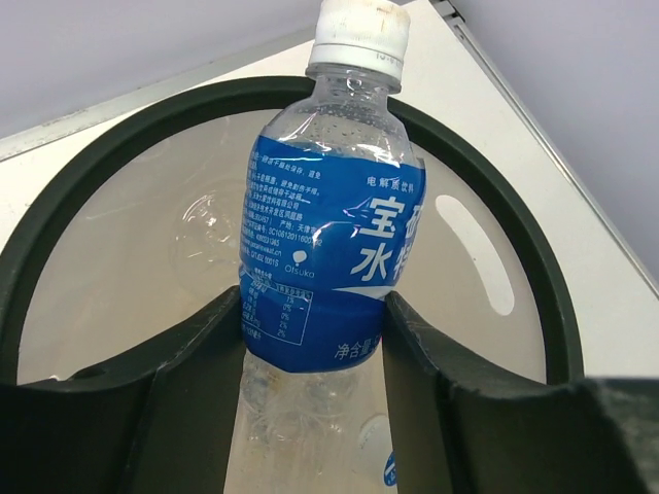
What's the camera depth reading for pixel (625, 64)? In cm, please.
40.3

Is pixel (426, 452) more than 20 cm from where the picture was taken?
no

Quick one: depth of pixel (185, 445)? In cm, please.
8.6

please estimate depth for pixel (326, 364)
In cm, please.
12.5

